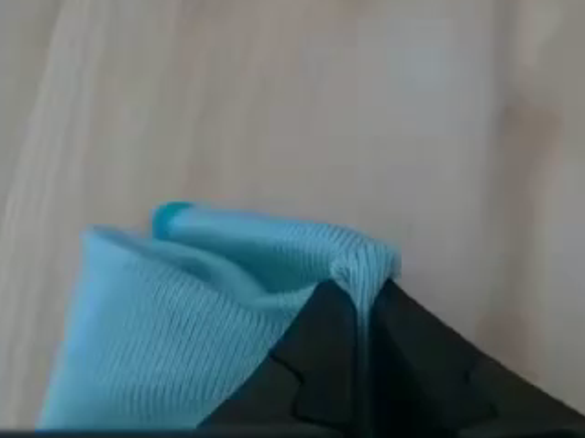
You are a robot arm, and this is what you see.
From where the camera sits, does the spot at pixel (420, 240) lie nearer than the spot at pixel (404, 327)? no
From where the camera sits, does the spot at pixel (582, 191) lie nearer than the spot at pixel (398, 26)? yes
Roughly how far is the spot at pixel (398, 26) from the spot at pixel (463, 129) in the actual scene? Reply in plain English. The Euclidean distance from the spot at pixel (398, 26) to the spot at pixel (463, 129) measures 3.5cm.
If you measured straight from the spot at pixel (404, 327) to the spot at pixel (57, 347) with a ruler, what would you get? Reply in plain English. Straight-line distance, the spot at pixel (404, 327) to the spot at pixel (57, 347): 11.1cm.
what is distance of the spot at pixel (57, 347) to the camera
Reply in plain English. The spot at pixel (57, 347) sits 16.0cm from the camera.
